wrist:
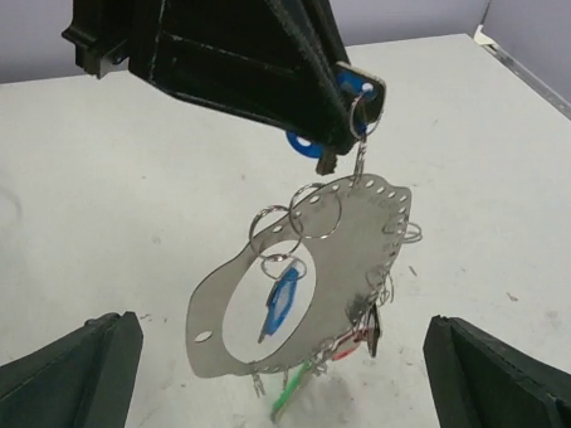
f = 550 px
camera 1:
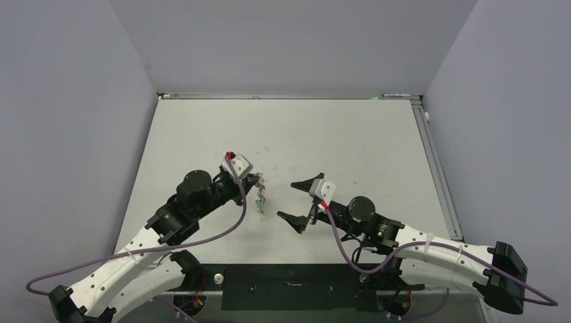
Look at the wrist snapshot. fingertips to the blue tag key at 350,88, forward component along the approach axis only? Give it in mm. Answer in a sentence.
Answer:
The forward offset of the blue tag key at 350,88 from the gripper's fingertips along the gripper's axis is 92 millimetres.
